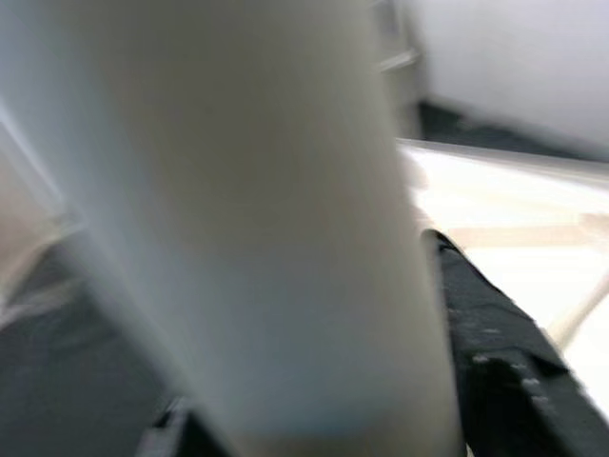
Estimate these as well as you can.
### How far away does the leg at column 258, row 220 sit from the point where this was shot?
About 5.0 cm.

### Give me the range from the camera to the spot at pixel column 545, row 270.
About 23.0 cm.

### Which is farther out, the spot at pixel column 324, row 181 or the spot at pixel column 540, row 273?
The spot at pixel column 540, row 273.

